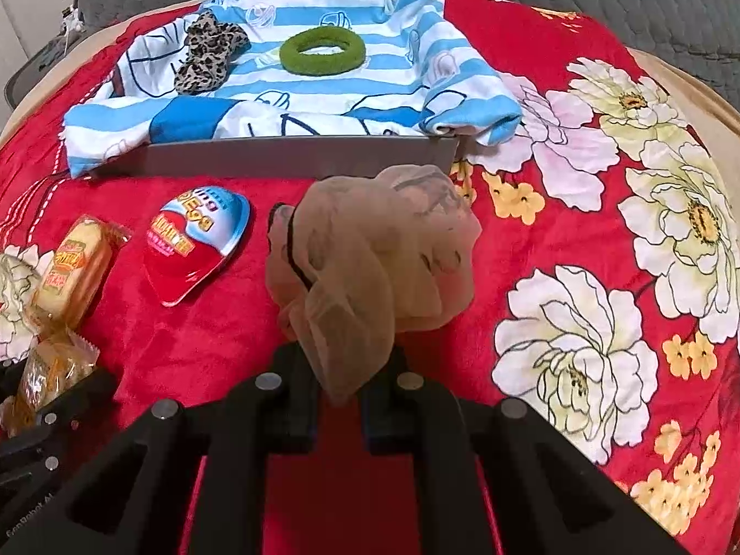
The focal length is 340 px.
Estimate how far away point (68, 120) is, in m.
0.18
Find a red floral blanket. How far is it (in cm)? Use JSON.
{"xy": [535, 28], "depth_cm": 30.7}
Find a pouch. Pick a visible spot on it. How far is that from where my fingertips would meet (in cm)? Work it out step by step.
Where the fingertips would meet: at (343, 321), depth ≈ 12.9 cm
Pouch: at (377, 252), depth ≈ 8.8 cm
Ahead = object depth - fingertip depth = 8.8 - 12.9 = -4.1 cm
Right of the fingertips ≈ 0.8 cm
Down from the fingertips ≈ -3.0 cm
Straight-line distance = √(ahead² + right² + down²) = √((-4.1)² + 0.8² + (-3.0)²) = 5.1 cm
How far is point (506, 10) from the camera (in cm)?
34.1
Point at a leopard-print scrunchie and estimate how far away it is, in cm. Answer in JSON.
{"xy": [207, 52], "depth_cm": 27.1}
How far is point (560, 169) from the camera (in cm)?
19.0
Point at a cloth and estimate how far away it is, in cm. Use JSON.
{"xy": [344, 88], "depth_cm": 26.1}
